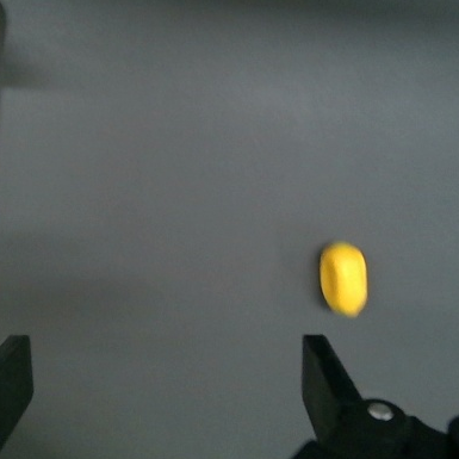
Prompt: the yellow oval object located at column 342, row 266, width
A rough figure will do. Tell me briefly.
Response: roughly 5 cm

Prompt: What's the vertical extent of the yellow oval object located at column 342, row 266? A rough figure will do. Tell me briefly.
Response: Its top is 4 cm up.

